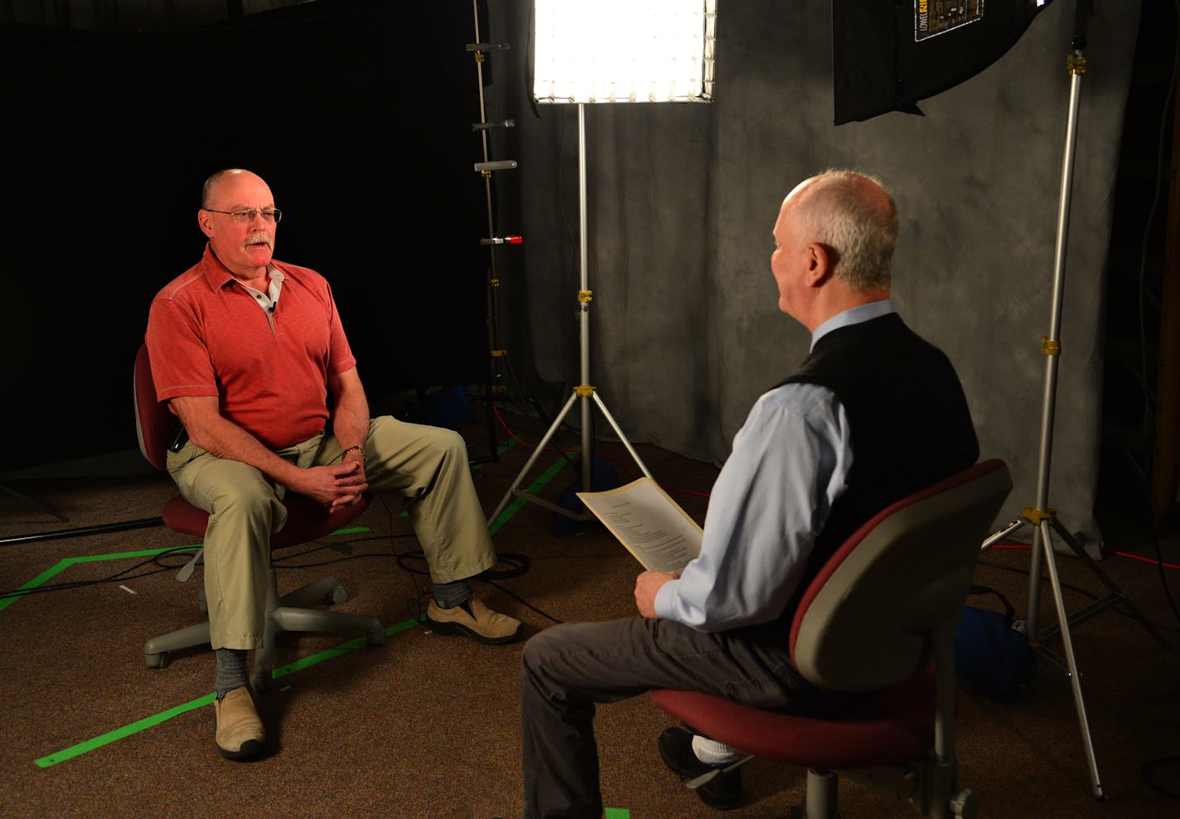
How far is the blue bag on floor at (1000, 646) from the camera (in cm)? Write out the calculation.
Opposite edges: (1003, 601), (1003, 702)
Physical size ≈ 24.2 cm
Size in pixels = 702 − 601 = 101 px
Focal length ≈ 1010 px
Depth = focal length × physical size / size in pixels = 1010 × 24.2 / 101 = 242.0 cm
